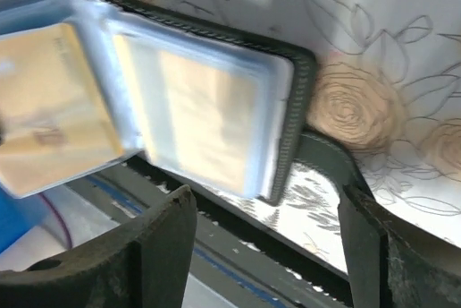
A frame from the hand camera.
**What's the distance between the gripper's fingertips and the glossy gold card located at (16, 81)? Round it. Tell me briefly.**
The glossy gold card located at (16, 81) lies roughly 0.10 meters from the fingertips.

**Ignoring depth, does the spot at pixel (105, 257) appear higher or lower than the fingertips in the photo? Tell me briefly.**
The spot at pixel (105, 257) is lower in the photo.

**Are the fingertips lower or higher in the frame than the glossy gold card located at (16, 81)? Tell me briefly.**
The fingertips are lower in the frame.

